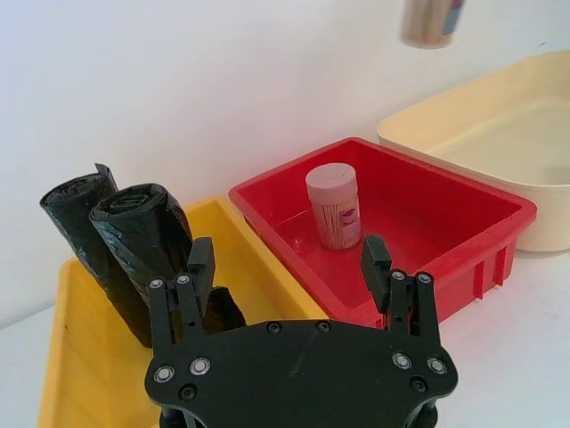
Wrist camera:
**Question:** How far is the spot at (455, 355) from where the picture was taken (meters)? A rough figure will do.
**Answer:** About 0.27m.

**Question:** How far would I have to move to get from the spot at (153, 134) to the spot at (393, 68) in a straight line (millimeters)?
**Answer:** About 368mm.

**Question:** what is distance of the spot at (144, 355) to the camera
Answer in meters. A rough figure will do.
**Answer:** About 0.32m.

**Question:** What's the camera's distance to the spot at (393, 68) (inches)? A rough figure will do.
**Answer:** About 21in.

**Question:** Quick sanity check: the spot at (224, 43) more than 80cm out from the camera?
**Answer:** No.

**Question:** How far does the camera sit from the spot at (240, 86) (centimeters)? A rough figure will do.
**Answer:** About 42cm.

